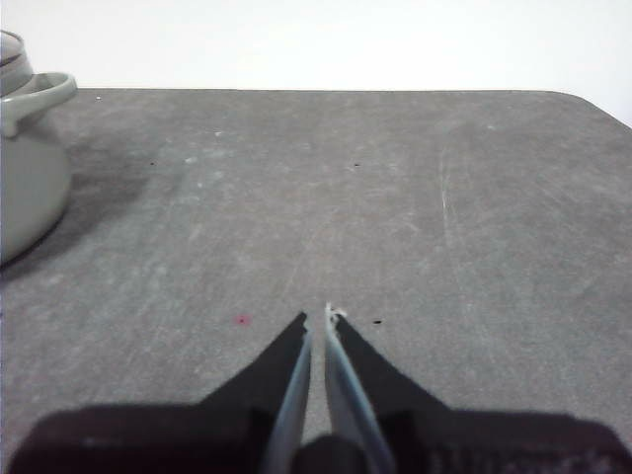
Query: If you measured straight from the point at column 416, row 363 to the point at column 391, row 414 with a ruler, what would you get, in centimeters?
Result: 21 centimetres.
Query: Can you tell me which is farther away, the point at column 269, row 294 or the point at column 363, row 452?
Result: The point at column 269, row 294.
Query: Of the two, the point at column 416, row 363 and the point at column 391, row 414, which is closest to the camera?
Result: The point at column 391, row 414.
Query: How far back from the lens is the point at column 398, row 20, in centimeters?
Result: 66 centimetres.
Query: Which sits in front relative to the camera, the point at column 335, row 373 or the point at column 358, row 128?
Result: The point at column 335, row 373.
